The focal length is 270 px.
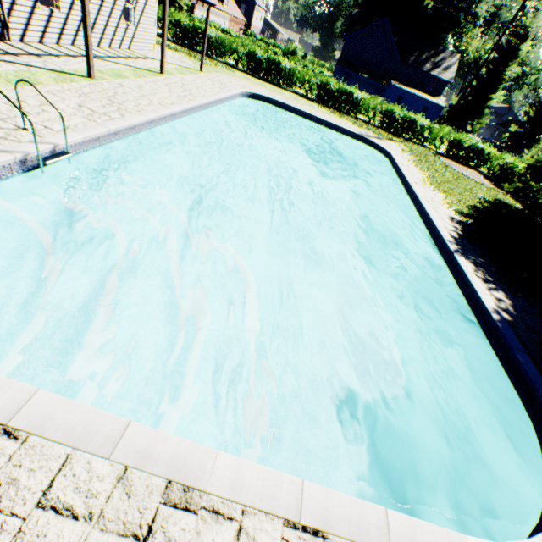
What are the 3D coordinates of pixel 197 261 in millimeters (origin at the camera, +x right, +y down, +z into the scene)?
(-1856, -247, 6867)

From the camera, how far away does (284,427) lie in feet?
15.7

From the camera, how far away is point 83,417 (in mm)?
2332

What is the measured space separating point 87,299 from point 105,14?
51.0ft

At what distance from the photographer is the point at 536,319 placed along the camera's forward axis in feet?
21.2

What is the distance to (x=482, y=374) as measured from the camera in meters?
5.64

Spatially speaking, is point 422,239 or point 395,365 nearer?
point 395,365

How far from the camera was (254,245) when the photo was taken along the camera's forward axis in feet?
29.8

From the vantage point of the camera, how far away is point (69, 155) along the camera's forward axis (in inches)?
217

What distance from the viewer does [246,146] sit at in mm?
18375

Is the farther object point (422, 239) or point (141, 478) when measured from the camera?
point (422, 239)

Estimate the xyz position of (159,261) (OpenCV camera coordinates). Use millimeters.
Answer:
(-2376, -208, 5781)

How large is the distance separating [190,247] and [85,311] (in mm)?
3500

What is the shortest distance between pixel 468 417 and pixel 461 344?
62.5 inches

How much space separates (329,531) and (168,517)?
1338mm

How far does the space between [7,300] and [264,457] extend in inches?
166

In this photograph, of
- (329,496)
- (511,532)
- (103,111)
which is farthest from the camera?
(103,111)

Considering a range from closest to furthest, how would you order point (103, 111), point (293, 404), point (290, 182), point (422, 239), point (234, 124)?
point (293, 404), point (103, 111), point (422, 239), point (290, 182), point (234, 124)

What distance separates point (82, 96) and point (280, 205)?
774 centimetres

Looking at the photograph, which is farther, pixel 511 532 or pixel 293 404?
pixel 293 404

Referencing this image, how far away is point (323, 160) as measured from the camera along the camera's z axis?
19.4 meters

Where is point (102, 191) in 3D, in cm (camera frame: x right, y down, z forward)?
(-457, -214, 732)

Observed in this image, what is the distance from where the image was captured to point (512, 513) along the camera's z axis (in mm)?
3723
